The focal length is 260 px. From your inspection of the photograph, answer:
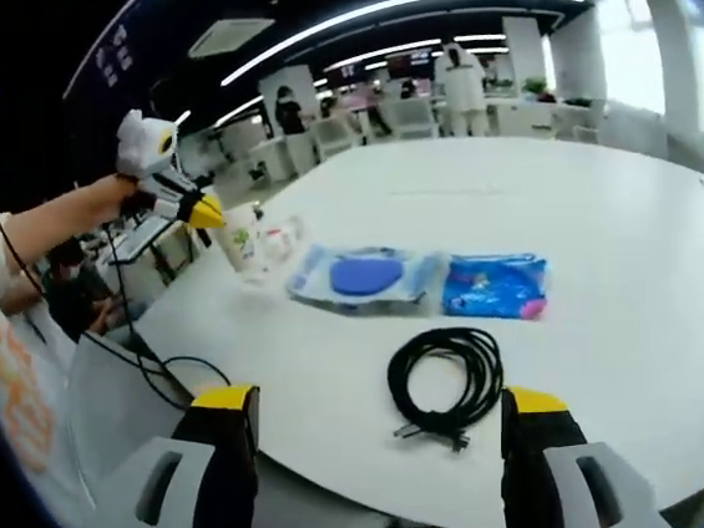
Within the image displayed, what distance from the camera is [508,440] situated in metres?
0.061

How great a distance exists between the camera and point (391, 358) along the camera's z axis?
262 millimetres

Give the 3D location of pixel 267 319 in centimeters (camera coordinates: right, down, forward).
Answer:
(-12.6, 8.1, 36.9)

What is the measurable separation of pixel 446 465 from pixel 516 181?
59.5cm

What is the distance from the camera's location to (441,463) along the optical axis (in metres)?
0.158

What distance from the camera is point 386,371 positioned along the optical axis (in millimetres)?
235

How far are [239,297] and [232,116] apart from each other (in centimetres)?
517.3

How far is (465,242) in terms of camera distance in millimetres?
385

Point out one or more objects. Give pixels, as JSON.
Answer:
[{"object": "cable", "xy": [446, 377]}]

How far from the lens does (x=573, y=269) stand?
0.264 metres

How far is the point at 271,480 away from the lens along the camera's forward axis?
17.8 centimetres

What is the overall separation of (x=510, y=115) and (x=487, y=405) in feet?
10.652

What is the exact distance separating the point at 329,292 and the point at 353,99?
3.578m

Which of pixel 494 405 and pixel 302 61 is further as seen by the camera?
pixel 302 61

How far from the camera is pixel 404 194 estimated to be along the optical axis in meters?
0.593

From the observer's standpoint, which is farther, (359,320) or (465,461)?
(359,320)

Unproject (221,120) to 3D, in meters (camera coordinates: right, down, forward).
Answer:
(-2.594, -2.761, 4.105)

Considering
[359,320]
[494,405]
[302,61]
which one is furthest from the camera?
[302,61]
